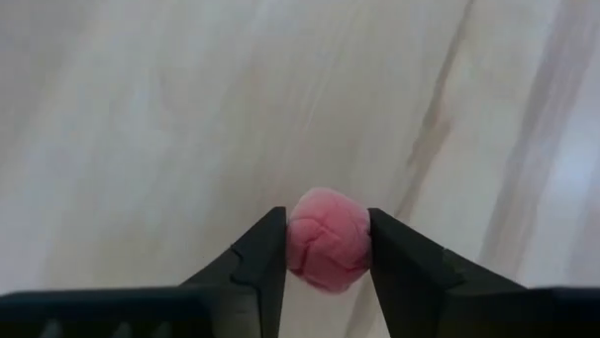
**Question:** the camera and the small pink-red round toy fruit at pixel column 328, row 248 more than 220 millimetres apart? True or false?
**Answer:** false

**Question:** How far back from the lens is pixel column 337, row 110 (millimeters)?
**Answer:** Approximately 135 millimetres.

**Question:** What is the distance between the camera and pixel column 186, row 180 (millimeters)?
**Answer:** Its depth is about 122 millimetres.

**Question:** What's the depth of pixel column 401, row 33 in this frame (millimeters)?
**Answer:** Estimated at 144 millimetres.

**Question:** What's the depth to pixel column 392, row 137 (millimeters)?
**Answer:** Roughly 139 millimetres from the viewpoint.

**Question:** Let me know the depth of pixel column 43, row 284. Give it in millimeters.
**Answer:** 110 millimetres or so.

**Question:** Give the depth of pixel column 510, row 147 relative to the camera. Give it in millimeters.
**Answer:** Its depth is about 149 millimetres.

